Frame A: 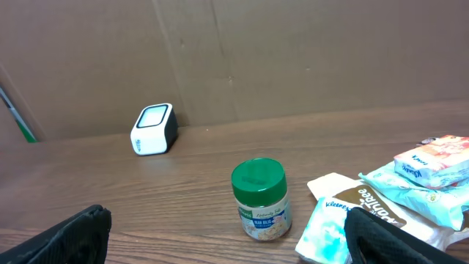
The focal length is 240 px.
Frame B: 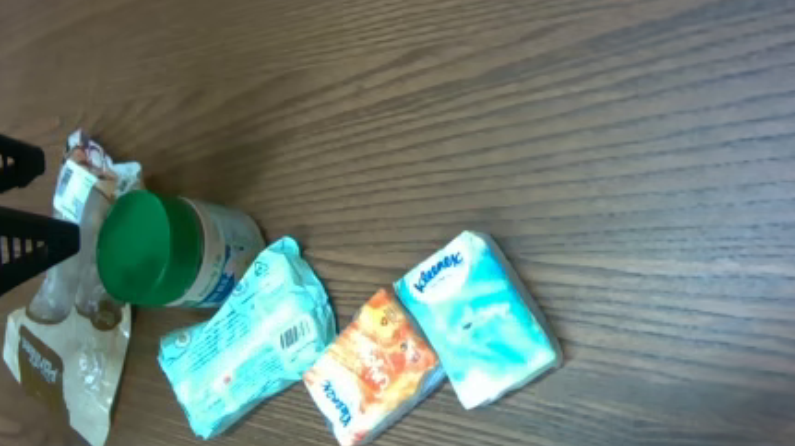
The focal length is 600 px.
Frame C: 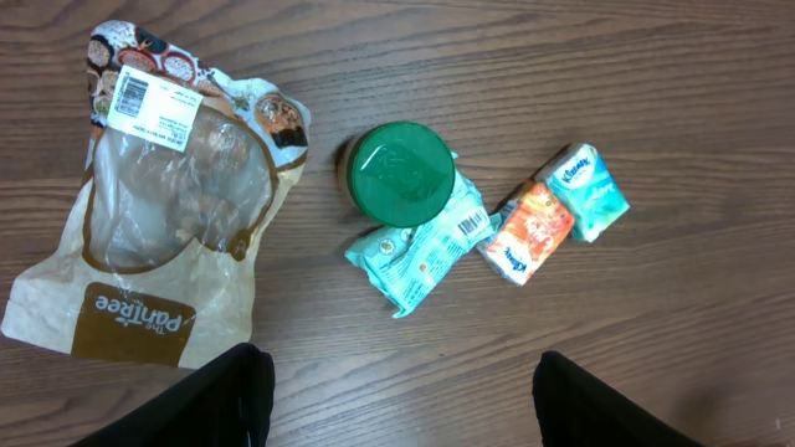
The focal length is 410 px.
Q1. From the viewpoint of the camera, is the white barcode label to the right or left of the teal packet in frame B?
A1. left

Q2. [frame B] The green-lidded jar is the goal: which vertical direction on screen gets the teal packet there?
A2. up

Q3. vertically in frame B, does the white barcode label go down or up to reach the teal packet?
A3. down

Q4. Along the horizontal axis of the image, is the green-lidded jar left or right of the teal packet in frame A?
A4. left

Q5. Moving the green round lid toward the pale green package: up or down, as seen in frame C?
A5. down

